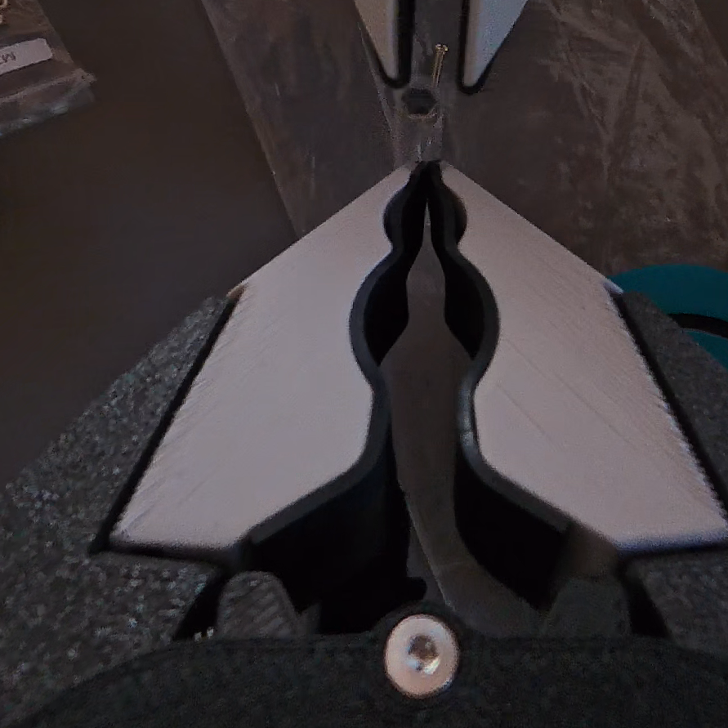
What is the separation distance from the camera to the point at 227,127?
0.208 metres

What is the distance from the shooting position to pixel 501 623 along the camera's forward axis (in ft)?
0.698

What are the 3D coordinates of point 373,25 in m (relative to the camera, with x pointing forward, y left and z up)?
(0.126, -0.002, 0.071)

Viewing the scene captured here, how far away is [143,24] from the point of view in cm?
20.7

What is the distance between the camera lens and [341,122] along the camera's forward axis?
0.691ft

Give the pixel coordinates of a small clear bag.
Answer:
(418, 128)

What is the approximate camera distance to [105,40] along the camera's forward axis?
0.676ft

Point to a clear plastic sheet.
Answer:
(624,91)

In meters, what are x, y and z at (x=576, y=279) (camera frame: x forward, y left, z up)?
(0.095, -0.032, 0.014)

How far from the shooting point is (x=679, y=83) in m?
0.219

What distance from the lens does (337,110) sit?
8.29 inches

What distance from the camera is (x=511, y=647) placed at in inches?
2.24
